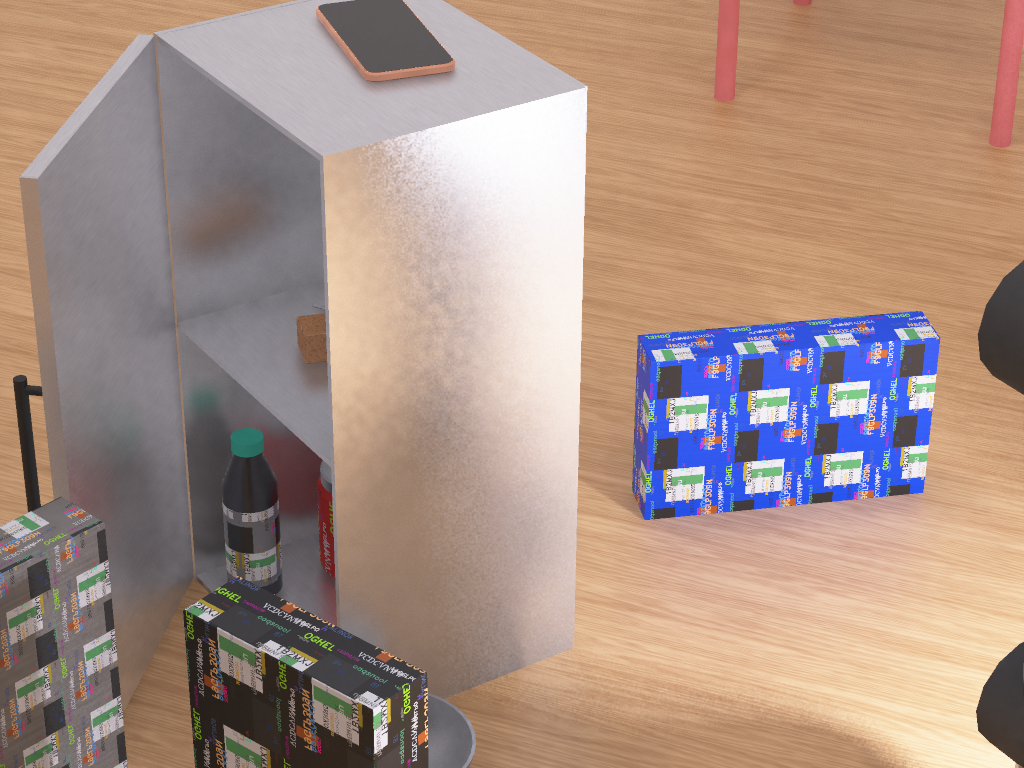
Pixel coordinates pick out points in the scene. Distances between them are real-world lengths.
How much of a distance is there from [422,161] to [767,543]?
2.212 feet

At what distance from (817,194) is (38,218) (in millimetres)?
1447

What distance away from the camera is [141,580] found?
215.3 centimetres

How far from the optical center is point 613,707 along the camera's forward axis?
215.4cm

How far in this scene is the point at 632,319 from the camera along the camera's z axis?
2.77 m

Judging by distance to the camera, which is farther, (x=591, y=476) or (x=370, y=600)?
(x=591, y=476)

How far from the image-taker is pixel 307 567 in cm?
232.9

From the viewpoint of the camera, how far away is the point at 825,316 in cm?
277.8

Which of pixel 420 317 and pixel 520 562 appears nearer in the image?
pixel 420 317

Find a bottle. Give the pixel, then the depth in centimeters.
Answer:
(251,514), 223.1 centimeters

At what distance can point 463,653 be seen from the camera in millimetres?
2152

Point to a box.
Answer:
(783, 414)

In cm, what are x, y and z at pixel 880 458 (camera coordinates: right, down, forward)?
(36.9, 7.5, 242.7)

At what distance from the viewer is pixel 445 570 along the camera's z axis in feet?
6.87

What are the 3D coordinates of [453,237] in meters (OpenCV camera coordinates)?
(-0.047, -0.117, 1.937)

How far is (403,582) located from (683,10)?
1712mm

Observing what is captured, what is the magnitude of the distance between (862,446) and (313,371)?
0.61m

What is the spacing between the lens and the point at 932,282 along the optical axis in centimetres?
285.1

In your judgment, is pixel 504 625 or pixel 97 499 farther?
pixel 504 625
